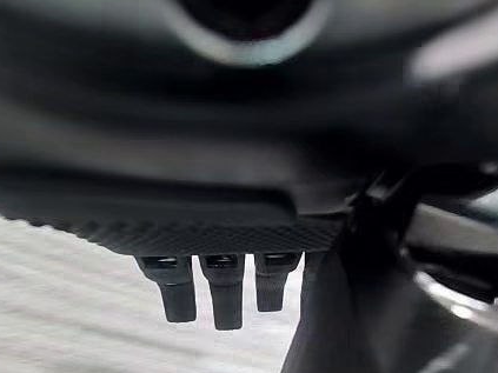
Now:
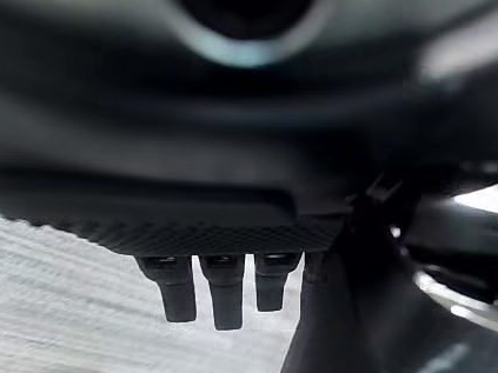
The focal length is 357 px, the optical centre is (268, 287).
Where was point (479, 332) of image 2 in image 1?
on the gripper
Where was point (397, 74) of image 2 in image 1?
on the gripper
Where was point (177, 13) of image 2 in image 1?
on the gripper
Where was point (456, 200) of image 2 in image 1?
moved
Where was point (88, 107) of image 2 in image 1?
on the gripper
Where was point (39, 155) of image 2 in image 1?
on the gripper
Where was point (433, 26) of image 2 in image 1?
on the gripper
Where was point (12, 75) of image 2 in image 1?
on the gripper
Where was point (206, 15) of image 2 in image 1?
on the gripper
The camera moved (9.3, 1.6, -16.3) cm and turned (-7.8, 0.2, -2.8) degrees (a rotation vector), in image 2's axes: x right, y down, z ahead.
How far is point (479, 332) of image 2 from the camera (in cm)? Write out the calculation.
Same point in image 1: it moves with the camera, so can't triangulate
Estimated depth ≈ 5.6 cm
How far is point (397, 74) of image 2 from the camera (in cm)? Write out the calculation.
Same point in image 1: it moves with the camera, so can't triangulate
Estimated depth ≈ 4.6 cm
